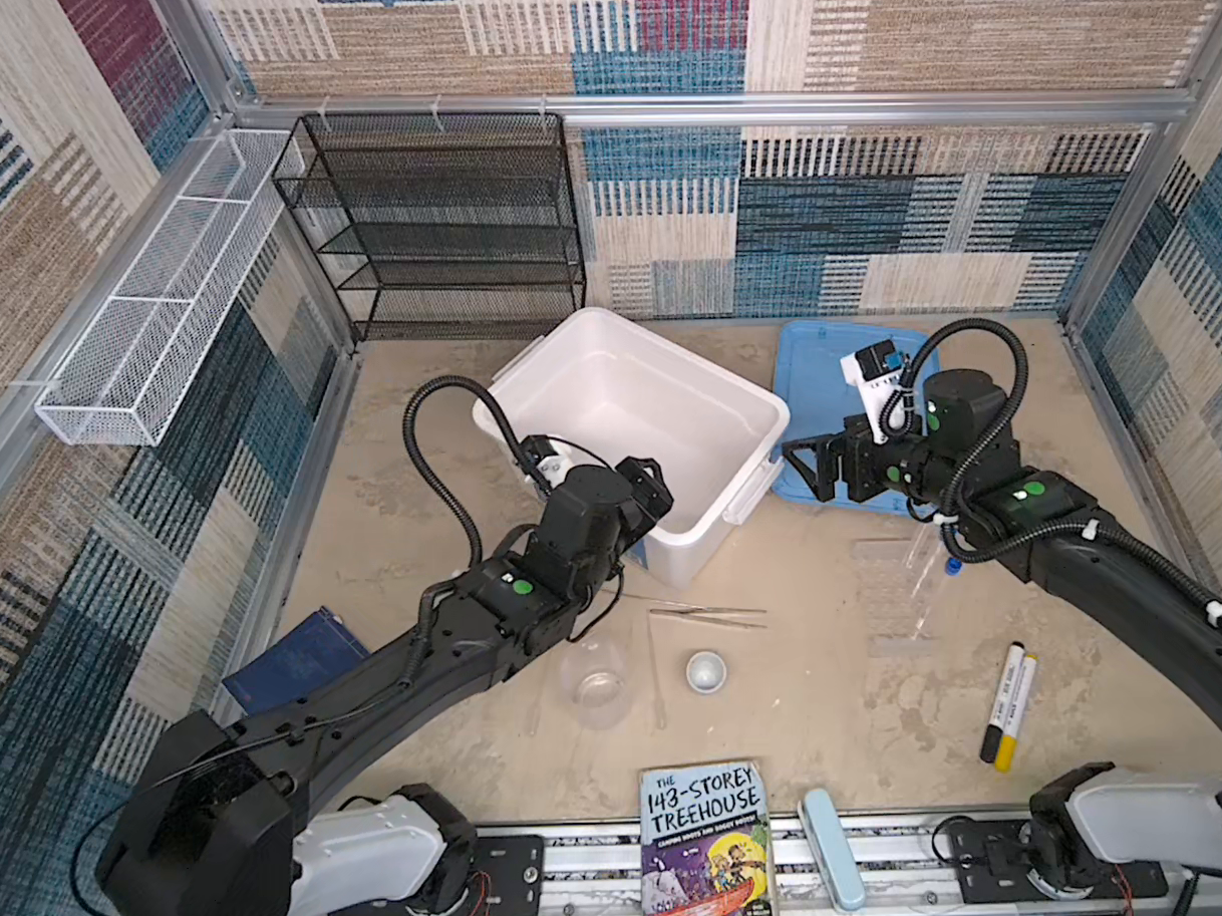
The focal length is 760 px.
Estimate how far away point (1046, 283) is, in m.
1.250
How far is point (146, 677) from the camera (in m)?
0.794
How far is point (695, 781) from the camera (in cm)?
77.8
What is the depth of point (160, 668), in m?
0.812
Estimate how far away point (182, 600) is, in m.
0.848
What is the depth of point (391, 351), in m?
1.209
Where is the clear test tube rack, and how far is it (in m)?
(902, 613), 0.909 m
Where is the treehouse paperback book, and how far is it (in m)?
(702, 813), 0.758 m
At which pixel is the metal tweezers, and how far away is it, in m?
(714, 614), 0.918 m
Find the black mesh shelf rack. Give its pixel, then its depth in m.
(396, 208), 1.106 m
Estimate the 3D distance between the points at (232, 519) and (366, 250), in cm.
41.9
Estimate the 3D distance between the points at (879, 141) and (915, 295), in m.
0.304
